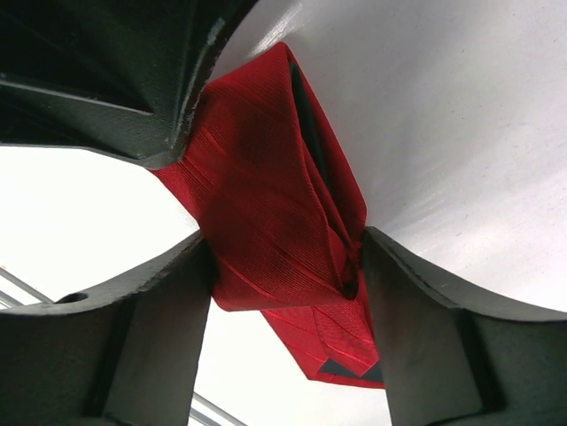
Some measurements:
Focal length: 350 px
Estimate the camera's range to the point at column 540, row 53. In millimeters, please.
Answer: 118mm
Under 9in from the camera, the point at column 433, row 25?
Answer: yes
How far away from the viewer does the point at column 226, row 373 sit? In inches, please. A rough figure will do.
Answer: 8in
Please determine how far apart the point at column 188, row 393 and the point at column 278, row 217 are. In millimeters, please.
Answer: 66mm
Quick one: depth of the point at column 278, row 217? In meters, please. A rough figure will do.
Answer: 0.12m
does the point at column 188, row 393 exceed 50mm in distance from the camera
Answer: yes
